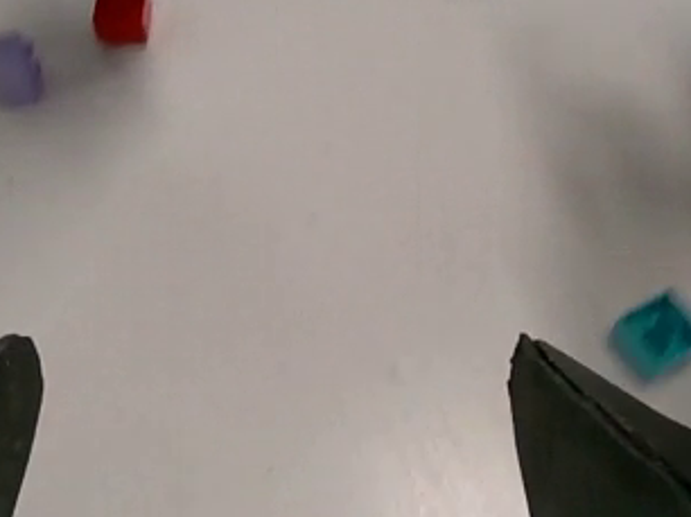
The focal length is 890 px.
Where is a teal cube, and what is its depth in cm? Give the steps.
Location: (660, 337)
Endpoints: (626, 365), (689, 310)
Apparent size = sqrt((689 - 626)^2 + (365 - 310)^2) = 84 px
Real size: about 4.1 cm
Distance from the camera = focal length * real size / apparent size = 890 * 4.1 / 84 = 43.4 cm
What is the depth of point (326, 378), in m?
0.443
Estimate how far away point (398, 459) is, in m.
0.421
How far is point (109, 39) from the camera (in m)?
0.558
